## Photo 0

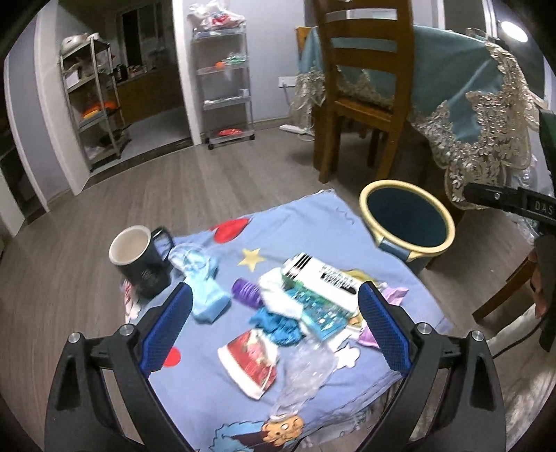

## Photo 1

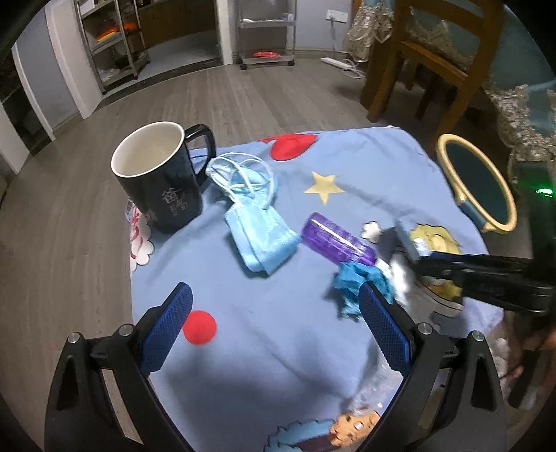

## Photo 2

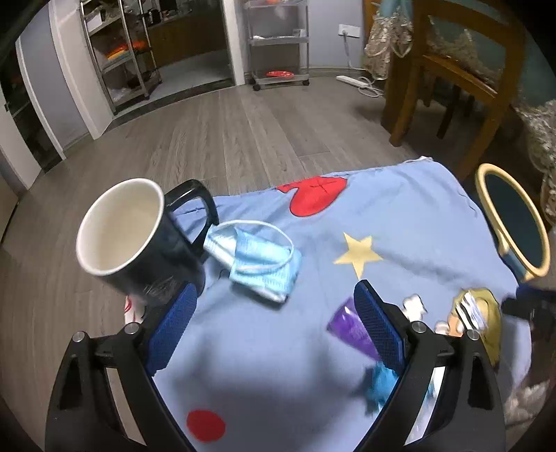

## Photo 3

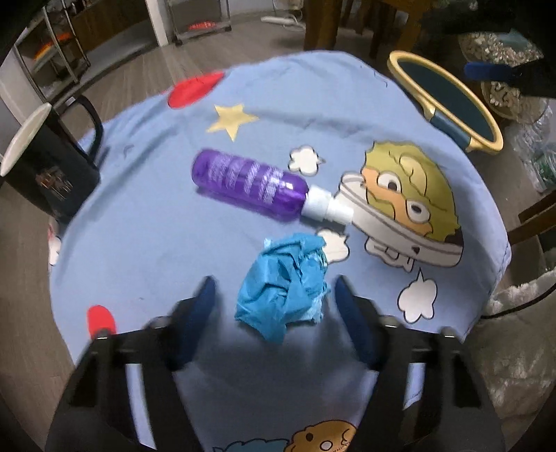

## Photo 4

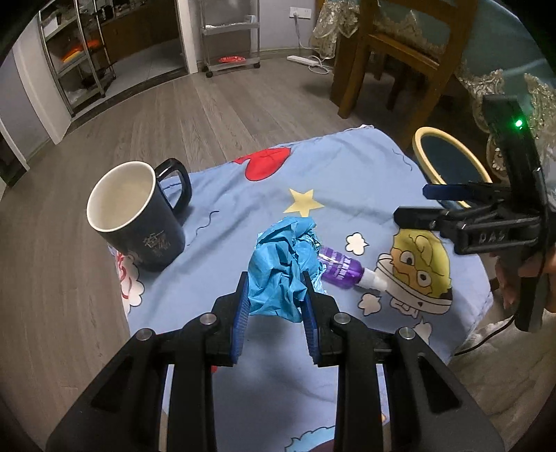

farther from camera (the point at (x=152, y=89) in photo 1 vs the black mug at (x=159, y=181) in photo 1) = the point at (x=152, y=89) in photo 1
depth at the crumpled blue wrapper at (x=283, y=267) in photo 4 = 11.4 cm
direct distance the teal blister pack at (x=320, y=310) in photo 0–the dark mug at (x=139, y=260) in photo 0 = 28.1 cm
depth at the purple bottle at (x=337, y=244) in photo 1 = 22.3 cm
